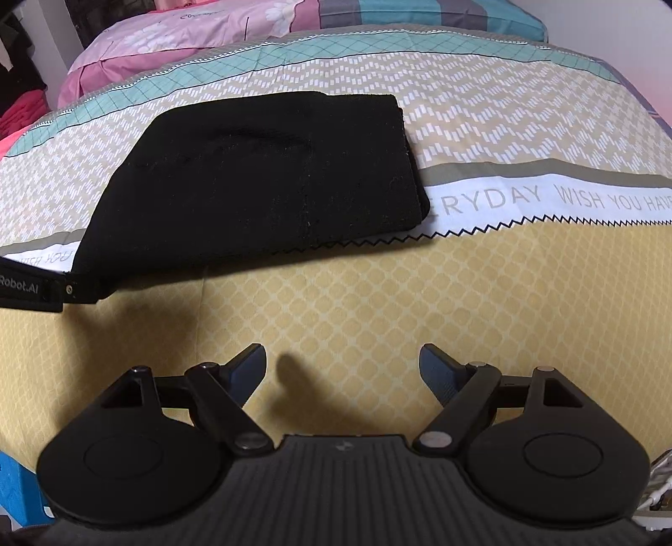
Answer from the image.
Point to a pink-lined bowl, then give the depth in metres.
Pink-lined bowl not visible
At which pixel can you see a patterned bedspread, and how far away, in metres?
(419, 303), 0.186 meters
